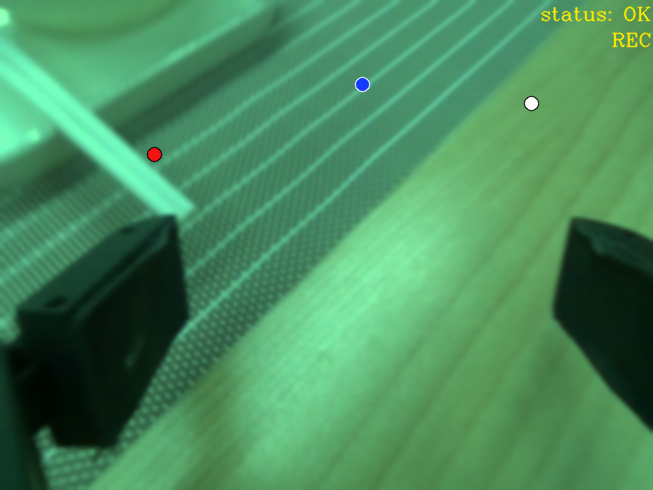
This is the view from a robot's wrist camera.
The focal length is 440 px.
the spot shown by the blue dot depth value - 17 centimetres
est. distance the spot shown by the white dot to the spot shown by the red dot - 14 centimetres
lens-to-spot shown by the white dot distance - 16 centimetres
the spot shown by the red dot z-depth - 15 centimetres
